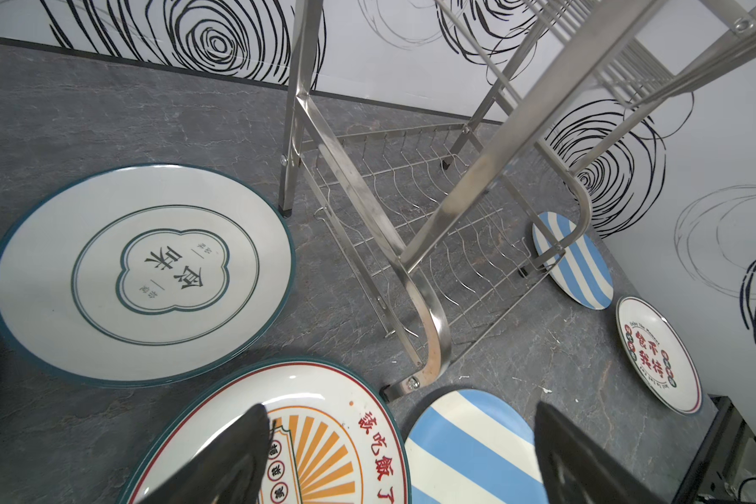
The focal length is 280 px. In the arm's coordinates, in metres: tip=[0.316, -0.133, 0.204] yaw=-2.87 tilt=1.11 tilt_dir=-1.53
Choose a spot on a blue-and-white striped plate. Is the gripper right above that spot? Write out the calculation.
Blue-and-white striped plate: at (470, 441)
Where the gripper would land: (306, 444)
Offset right in the picture ≈ 0.171 m
Offset up in the picture ≈ 0.003 m
Picture right, in the arm's axes = (cos(yaw), sin(yaw)) = (cos(-2.87), sin(-2.87)) = (-0.963, -0.268)
Picture up, in the arm's axes = (-sin(yaw), cos(yaw)) = (0.268, -0.963)
Move = offset right × picture right + offset up × picture up = 0.171 × (-0.963, -0.268) + 0.003 × (0.268, -0.963) = (-0.164, -0.049) m
New position = tip + move = (0.316, -0.133) + (-0.164, -0.049) = (0.152, -0.182) m
Length of the move = √((-0.164)² + (-0.049)²) = 0.171 m
Lined up (within 0.02 m)? 0.171 ≥ 0.02, so no
